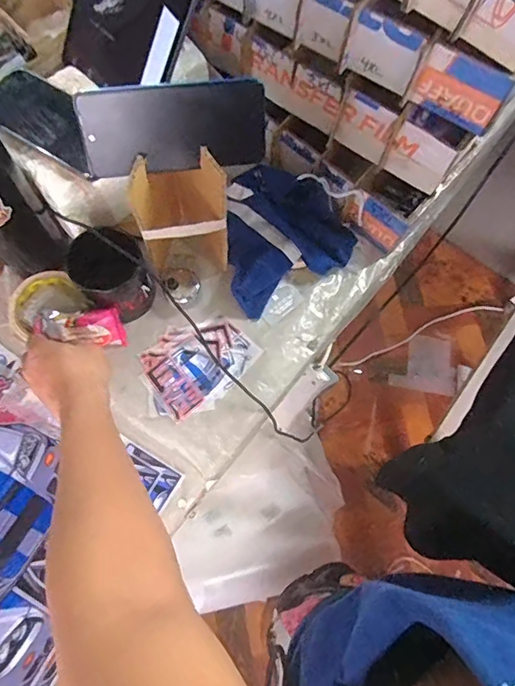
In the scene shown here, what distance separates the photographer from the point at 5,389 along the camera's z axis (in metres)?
0.589

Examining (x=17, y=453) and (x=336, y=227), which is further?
(x=336, y=227)

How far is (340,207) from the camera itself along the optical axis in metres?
0.643

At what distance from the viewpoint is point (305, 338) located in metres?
0.612

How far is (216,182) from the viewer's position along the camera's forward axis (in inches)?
18.58

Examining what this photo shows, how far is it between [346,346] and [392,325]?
15.8 centimetres

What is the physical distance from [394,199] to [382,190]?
0.020m

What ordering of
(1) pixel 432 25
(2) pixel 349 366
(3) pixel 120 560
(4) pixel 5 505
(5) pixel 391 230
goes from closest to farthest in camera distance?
(3) pixel 120 560
(1) pixel 432 25
(4) pixel 5 505
(5) pixel 391 230
(2) pixel 349 366

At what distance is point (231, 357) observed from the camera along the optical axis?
0.609 meters

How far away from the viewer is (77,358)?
1.587 feet

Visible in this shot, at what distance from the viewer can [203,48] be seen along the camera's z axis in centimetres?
62.2

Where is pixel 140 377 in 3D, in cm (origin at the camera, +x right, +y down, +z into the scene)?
(-14.1, 4.2, 59.7)

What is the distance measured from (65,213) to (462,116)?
1.451ft

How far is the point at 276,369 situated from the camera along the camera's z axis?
595 millimetres

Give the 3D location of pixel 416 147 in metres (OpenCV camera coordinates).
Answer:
(0.178, -0.219, 0.553)

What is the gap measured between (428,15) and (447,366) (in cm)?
109.6

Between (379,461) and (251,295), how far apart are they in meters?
0.878

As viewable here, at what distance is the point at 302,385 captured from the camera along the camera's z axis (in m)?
0.695

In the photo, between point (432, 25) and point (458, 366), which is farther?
point (458, 366)

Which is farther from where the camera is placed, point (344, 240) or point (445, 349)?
point (445, 349)

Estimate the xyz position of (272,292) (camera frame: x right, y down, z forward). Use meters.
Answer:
(0.019, -0.064, 0.632)

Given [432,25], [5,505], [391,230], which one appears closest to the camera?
[432,25]

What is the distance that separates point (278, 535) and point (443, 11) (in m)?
0.800
